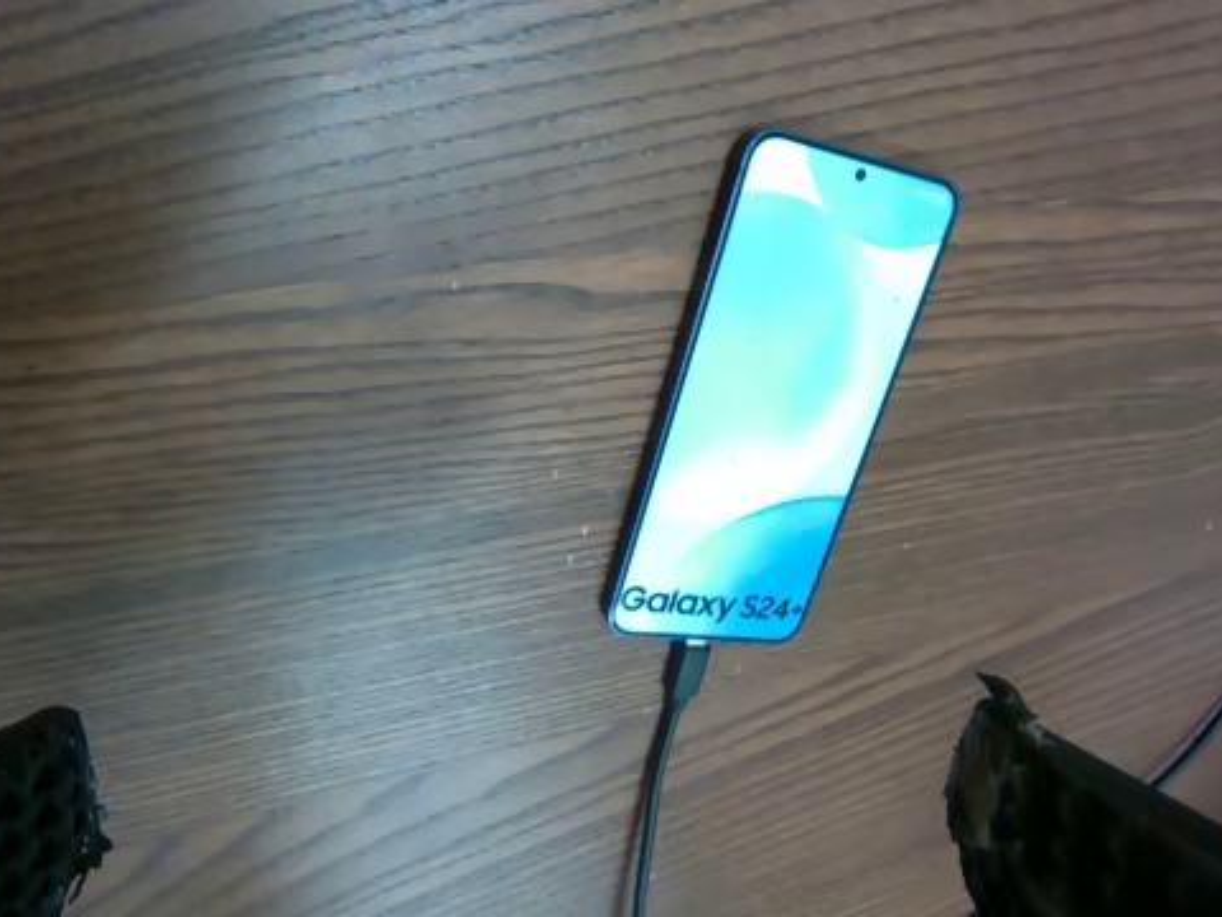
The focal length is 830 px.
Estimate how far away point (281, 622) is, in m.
0.243
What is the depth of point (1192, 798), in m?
0.421
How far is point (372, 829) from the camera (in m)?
0.281
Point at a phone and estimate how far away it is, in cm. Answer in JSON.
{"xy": [833, 225], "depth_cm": 23.6}
